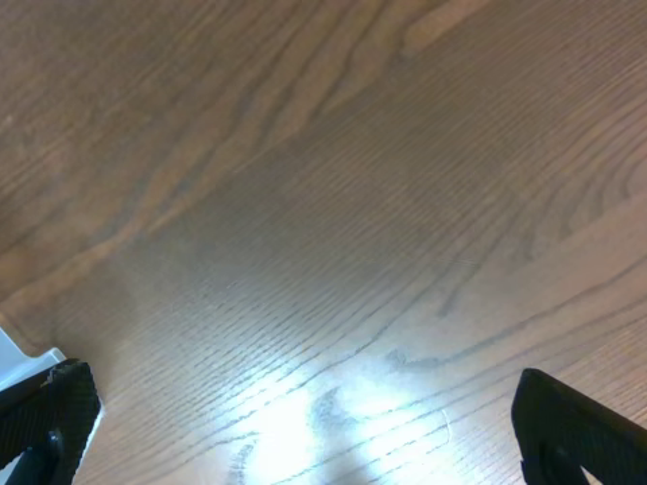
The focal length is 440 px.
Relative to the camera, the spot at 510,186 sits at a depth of 33 cm.
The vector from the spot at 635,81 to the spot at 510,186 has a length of 11 cm.
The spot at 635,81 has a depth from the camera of 33 cm.
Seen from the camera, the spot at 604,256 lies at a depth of 35 cm.
